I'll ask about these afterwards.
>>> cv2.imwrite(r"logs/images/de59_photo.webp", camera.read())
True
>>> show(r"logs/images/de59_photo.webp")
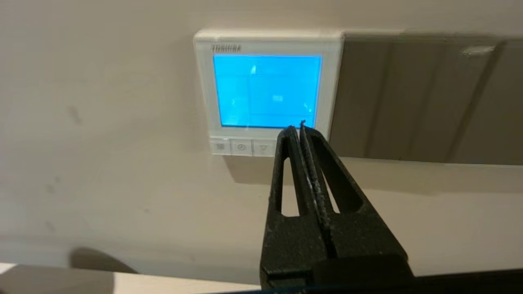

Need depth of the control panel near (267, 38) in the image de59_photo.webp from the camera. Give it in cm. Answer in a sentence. The depth of the control panel near (267, 38) in the image de59_photo.webp is 14.5 centimeters.
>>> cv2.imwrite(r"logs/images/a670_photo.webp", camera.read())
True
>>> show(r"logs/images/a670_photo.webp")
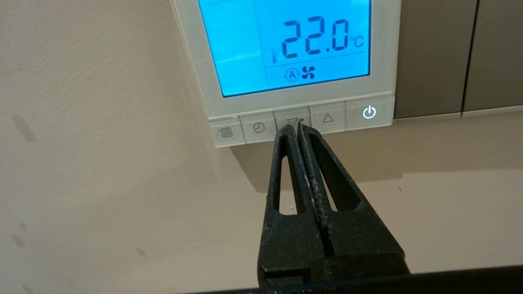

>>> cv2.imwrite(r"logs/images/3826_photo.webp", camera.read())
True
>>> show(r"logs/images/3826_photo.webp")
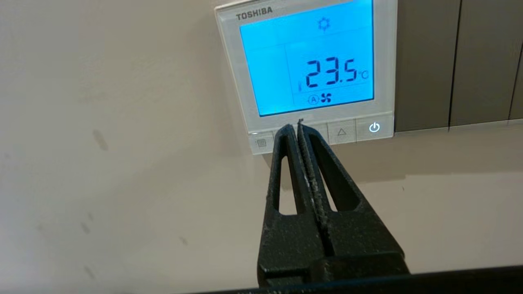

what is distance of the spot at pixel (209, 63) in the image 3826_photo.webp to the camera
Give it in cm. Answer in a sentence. The estimated depth of the spot at pixel (209, 63) in the image 3826_photo.webp from the camera is 15.2 centimeters.
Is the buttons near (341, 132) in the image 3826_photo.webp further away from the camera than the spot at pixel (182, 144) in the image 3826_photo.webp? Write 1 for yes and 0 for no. 0
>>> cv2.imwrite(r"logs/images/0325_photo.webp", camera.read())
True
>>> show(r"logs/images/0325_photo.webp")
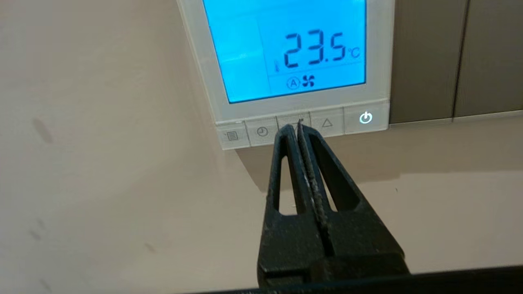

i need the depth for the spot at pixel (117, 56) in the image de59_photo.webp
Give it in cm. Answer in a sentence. The distance from the camera to the spot at pixel (117, 56) in the image de59_photo.webp comes out to 17.3 centimeters.
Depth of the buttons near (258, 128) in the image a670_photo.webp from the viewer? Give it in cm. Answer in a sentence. Looking through the camera, the buttons near (258, 128) in the image a670_photo.webp is about 11.8 centimeters away.
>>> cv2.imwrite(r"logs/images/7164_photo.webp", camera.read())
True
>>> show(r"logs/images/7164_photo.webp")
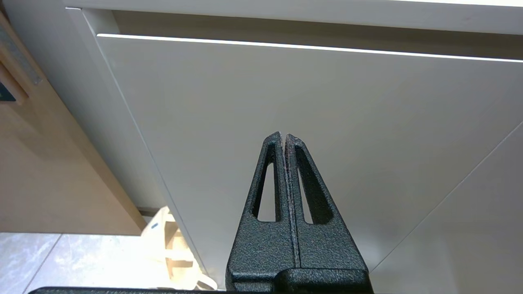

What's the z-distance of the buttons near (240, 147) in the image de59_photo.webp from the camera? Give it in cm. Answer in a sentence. Along the camera's viewing axis, the buttons near (240, 147) in the image de59_photo.webp is 18.5 centimeters out.
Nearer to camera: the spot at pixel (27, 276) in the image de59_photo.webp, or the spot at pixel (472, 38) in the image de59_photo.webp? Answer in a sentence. Weighing the spot at pixel (27, 276) in the image de59_photo.webp against the spot at pixel (472, 38) in the image de59_photo.webp for camera distance, the nearer is the spot at pixel (472, 38) in the image de59_photo.webp.
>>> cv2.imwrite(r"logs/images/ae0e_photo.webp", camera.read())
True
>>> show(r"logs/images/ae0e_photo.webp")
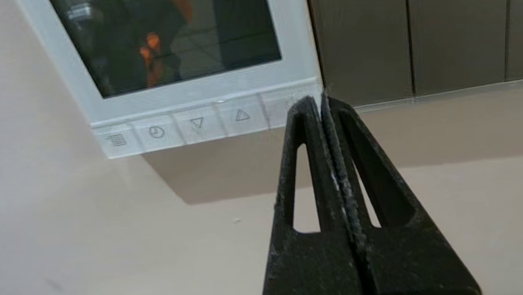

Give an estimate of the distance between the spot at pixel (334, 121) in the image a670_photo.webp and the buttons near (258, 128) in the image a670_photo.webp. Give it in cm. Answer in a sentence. The Euclidean distance from the spot at pixel (334, 121) in the image a670_photo.webp to the buttons near (258, 128) in the image a670_photo.webp measures 3.3 centimeters.
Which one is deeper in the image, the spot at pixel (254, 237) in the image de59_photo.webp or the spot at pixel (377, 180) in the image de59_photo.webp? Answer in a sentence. Of the spot at pixel (377, 180) in the image de59_photo.webp and the spot at pixel (254, 237) in the image de59_photo.webp, the more distant from the viewpoint is the spot at pixel (254, 237) in the image de59_photo.webp.
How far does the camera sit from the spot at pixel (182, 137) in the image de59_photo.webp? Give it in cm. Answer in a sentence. From the lens, the spot at pixel (182, 137) in the image de59_photo.webp is about 20.4 centimeters away.
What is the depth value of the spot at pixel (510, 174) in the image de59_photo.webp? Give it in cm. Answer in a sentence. The spot at pixel (510, 174) in the image de59_photo.webp is at a depth of 20.2 centimeters.
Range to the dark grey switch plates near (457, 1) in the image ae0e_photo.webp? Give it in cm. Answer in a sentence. The estimated depth of the dark grey switch plates near (457, 1) in the image ae0e_photo.webp from the camera is 10.8 centimeters.
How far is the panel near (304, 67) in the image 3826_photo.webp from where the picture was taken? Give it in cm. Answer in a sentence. The image puts the panel near (304, 67) in the image 3826_photo.webp at a depth of 13.4 centimeters.
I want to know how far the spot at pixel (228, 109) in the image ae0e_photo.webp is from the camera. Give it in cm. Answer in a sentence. The spot at pixel (228, 109) in the image ae0e_photo.webp appears at a camera distance of 13.0 centimeters.
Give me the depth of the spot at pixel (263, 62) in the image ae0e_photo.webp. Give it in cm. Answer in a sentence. From where the picture was taken, the spot at pixel (263, 62) in the image ae0e_photo.webp is about 12.1 centimeters away.
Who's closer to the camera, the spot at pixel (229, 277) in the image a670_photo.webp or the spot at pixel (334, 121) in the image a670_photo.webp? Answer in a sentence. Between the spot at pixel (229, 277) in the image a670_photo.webp and the spot at pixel (334, 121) in the image a670_photo.webp, the one more in the foreground is the spot at pixel (334, 121) in the image a670_photo.webp.
